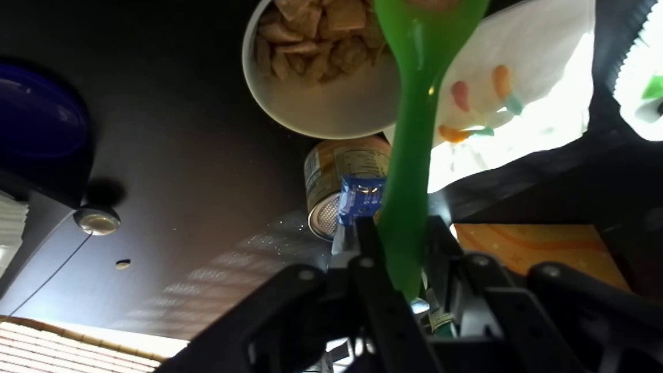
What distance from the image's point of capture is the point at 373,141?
13.93 inches

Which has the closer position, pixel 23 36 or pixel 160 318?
pixel 23 36

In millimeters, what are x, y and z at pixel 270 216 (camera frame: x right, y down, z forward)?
(-66, 32, 454)

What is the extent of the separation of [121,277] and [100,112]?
0.288 meters

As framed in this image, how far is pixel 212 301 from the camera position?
2.039ft

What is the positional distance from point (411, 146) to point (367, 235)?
0.036 meters

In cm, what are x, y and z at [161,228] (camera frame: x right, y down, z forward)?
(-18.3, 4.6, 45.2)

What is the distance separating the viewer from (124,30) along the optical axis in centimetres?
26.8

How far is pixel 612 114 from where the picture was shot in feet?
1.234

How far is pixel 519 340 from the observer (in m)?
0.086

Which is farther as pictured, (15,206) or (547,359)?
(15,206)

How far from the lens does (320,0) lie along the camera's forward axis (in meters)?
0.218

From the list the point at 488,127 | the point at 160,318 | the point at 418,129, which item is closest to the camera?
the point at 418,129

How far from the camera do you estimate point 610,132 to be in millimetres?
396

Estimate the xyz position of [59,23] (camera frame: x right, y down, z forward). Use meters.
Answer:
(-0.168, -0.101, 0.260)

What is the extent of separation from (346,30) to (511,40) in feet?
0.422

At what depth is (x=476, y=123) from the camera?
35.9cm

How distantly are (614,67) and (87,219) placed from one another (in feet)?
1.546

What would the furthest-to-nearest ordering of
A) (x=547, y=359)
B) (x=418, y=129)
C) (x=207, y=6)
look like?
(x=207, y=6), (x=418, y=129), (x=547, y=359)

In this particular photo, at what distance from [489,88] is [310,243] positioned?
0.890ft

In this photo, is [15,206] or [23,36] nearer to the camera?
[23,36]

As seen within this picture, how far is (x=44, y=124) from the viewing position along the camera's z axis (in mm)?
319

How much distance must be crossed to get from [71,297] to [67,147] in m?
0.314
